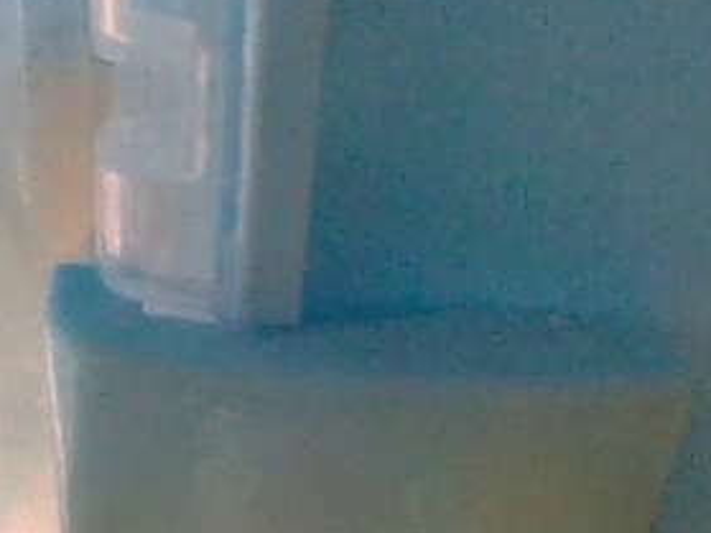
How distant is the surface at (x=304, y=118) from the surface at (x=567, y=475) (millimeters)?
33
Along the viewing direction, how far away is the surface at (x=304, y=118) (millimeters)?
69
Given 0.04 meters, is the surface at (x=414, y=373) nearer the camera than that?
No
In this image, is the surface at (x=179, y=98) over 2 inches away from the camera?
Yes
